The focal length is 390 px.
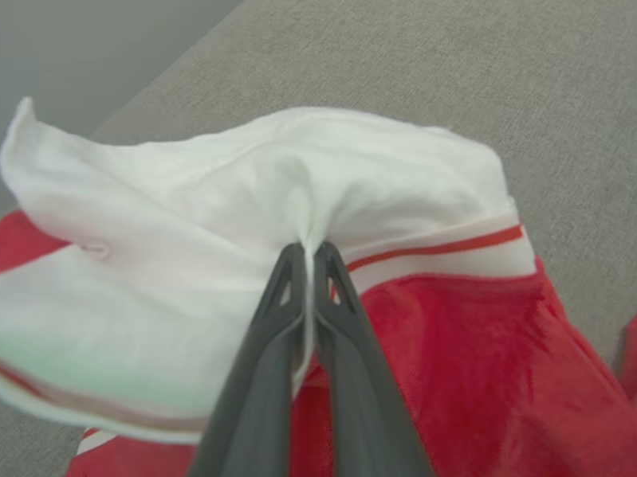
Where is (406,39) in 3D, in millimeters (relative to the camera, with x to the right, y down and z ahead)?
(67, -152, 296)

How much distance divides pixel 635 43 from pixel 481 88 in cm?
12.8

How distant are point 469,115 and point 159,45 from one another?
18.06 inches

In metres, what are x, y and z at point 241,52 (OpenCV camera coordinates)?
(-0.063, -0.153, 0.311)

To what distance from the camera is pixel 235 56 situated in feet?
1.017

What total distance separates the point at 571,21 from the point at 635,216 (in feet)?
0.553

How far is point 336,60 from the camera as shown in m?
0.291

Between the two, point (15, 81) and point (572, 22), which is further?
point (15, 81)

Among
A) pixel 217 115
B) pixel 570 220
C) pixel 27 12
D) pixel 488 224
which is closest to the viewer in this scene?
pixel 488 224

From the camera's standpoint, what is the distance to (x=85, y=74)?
1.499 feet

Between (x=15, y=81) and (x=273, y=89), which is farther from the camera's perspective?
(x=15, y=81)

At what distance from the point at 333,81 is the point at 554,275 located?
188 mm

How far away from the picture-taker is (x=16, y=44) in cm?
37.7

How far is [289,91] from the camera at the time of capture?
27.9 cm

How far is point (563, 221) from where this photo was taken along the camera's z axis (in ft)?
0.745

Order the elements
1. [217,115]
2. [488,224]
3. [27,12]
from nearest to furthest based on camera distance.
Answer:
1. [488,224]
2. [217,115]
3. [27,12]

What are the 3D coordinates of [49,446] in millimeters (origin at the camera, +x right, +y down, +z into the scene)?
(-134, 104, 182)

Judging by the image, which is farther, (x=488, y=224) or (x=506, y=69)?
(x=506, y=69)

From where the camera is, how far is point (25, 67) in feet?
1.300

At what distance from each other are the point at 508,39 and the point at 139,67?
0.456 meters

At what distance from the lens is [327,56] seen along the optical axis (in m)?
0.293

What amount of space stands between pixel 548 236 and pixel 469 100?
10.5 centimetres

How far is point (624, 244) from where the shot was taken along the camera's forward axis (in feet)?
0.734
